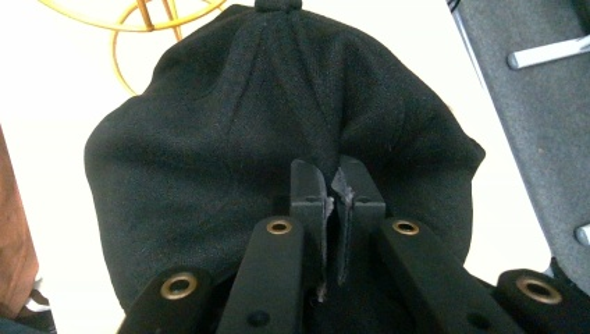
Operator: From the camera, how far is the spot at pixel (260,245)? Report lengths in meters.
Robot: 0.068
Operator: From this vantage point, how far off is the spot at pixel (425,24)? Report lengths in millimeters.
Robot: 439
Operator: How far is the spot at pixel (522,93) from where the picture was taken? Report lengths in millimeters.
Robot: 1257
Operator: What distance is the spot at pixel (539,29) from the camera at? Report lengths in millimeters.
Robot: 1331
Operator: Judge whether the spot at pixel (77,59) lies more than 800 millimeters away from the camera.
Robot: no
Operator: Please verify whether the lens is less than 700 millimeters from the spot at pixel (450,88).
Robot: yes
